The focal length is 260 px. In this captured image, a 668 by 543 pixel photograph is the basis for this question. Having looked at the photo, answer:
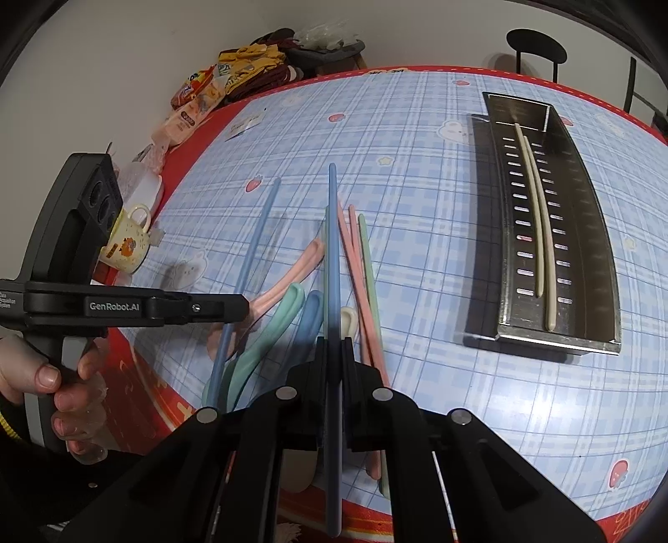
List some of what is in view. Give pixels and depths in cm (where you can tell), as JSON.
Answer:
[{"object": "checked tablecloth", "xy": [417, 200], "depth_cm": 21.6}, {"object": "darker blue chopstick", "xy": [332, 250]}]

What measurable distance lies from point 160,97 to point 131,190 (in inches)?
20.70

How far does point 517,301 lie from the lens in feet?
0.49

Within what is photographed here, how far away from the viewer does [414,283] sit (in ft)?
0.61

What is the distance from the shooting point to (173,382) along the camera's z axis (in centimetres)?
22.2

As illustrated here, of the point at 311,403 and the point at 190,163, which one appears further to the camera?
the point at 190,163

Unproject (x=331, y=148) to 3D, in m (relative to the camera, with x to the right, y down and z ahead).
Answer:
(-0.001, -0.162, 0.295)

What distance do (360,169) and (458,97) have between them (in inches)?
8.34

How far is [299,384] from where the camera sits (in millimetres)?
85

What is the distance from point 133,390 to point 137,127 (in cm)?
78.0

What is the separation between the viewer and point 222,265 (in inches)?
10.48

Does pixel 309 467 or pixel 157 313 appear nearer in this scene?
pixel 157 313

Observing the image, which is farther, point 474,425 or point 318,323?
point 318,323

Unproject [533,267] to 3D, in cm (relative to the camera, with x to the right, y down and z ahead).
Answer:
(15.4, -0.8, 15.2)

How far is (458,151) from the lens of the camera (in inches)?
8.93

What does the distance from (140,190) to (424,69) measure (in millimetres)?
583

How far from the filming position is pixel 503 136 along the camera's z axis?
8.46 inches

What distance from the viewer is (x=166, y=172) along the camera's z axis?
1.675ft
